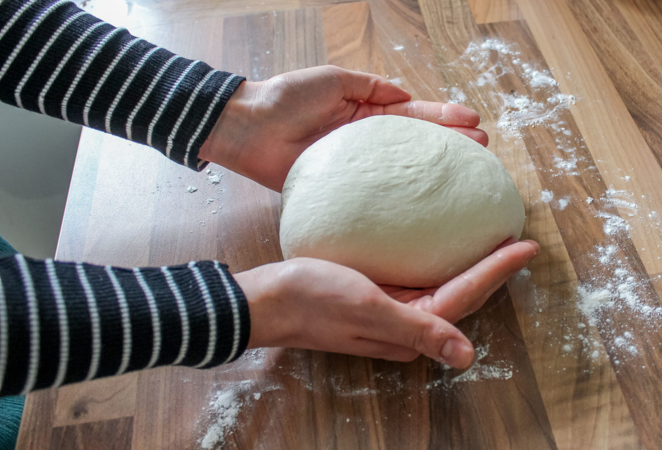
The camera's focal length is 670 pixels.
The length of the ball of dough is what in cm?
~16.5 cm.
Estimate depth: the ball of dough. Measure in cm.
~45.2 cm.
